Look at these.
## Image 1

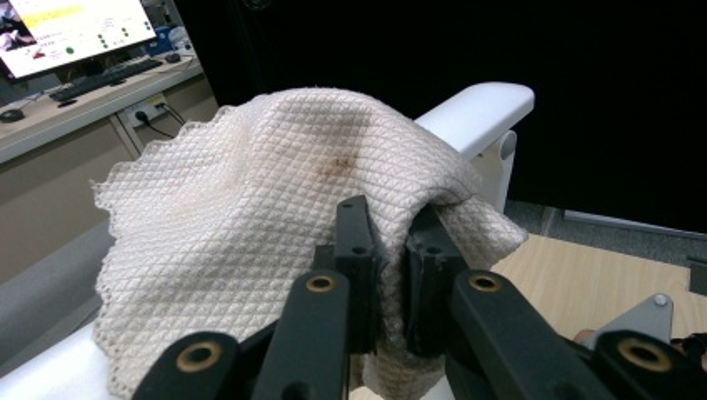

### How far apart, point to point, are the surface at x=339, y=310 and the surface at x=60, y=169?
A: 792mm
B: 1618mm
B: 1618mm

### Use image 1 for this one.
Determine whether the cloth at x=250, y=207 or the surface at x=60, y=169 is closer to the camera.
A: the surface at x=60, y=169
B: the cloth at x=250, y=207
B: the cloth at x=250, y=207

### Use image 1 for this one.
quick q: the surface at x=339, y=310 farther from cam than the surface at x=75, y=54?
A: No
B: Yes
A: No

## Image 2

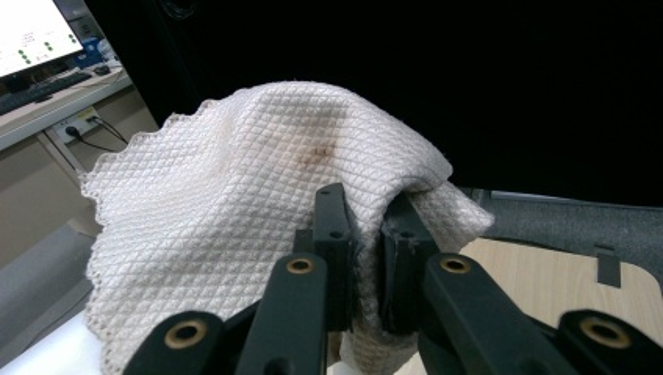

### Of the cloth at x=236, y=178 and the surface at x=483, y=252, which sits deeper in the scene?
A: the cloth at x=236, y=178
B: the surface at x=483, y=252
B: the surface at x=483, y=252

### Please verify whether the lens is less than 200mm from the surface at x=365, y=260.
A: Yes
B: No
A: Yes

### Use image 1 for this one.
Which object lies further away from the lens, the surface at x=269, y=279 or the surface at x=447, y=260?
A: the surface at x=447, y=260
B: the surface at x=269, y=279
B: the surface at x=269, y=279

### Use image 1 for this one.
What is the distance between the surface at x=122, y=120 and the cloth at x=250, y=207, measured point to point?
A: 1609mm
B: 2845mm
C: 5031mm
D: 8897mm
A: 1609mm

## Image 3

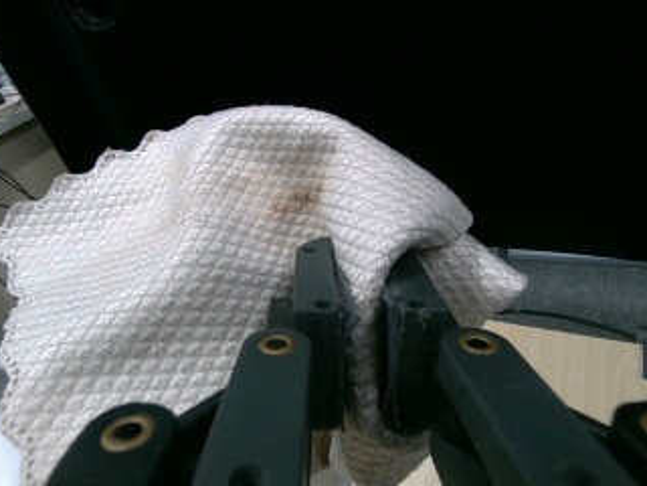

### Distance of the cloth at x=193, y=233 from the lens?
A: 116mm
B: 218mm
A: 116mm

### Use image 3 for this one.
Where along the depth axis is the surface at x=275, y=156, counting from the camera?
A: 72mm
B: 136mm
B: 136mm

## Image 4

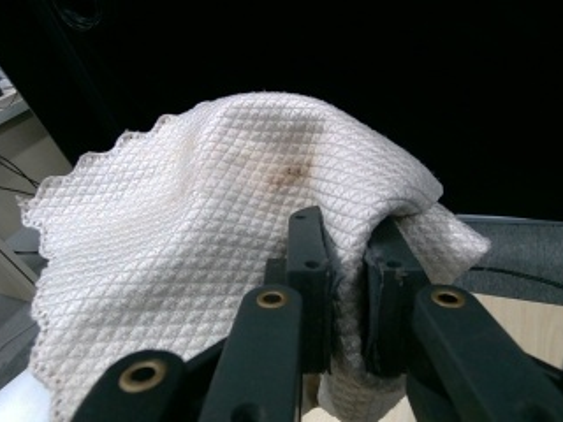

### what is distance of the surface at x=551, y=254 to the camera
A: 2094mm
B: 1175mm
B: 1175mm

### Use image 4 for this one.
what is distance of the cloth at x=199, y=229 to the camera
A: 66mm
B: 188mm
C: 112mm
C: 112mm

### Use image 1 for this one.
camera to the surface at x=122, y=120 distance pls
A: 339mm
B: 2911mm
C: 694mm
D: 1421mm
D: 1421mm

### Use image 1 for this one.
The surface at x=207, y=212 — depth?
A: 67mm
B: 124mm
B: 124mm

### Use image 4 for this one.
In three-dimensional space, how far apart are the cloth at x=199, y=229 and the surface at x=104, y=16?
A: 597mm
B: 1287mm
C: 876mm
B: 1287mm

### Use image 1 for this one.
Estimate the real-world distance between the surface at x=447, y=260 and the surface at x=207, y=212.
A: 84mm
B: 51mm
A: 84mm

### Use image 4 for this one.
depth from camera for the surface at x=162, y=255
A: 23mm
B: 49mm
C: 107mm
C: 107mm

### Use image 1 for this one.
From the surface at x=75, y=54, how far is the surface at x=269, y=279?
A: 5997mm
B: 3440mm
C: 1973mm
C: 1973mm

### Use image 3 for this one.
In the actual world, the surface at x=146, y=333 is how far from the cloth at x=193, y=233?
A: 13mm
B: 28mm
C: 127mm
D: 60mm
B: 28mm

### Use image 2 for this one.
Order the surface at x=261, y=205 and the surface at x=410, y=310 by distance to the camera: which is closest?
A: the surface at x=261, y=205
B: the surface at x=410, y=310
B: the surface at x=410, y=310

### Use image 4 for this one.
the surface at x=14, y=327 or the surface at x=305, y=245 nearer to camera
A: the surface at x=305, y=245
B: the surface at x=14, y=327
A: the surface at x=305, y=245

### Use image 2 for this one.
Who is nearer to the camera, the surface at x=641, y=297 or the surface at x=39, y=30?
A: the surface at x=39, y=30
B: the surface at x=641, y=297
B: the surface at x=641, y=297

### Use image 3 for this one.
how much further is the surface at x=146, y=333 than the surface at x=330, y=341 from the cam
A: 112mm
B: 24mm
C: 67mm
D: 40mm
B: 24mm

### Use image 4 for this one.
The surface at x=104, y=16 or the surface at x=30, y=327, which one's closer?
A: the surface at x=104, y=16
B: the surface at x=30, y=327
A: the surface at x=104, y=16

